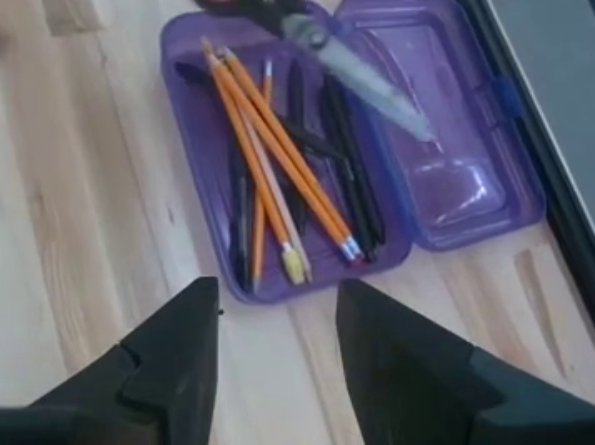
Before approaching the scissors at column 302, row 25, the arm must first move 0.030 metres right and 0.044 metres up.
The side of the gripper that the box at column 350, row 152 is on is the right.
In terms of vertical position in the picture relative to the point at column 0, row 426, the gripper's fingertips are further up.
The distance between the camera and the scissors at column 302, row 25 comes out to 0.293 metres.
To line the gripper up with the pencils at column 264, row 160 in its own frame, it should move 0.015 metres right and 0.052 metres down.
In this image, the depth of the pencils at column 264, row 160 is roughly 0.391 metres.
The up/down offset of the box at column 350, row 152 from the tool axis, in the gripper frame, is 0.053 metres down.
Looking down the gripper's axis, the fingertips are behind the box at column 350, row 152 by 0.309 metres.
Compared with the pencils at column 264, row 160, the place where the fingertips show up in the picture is lower.
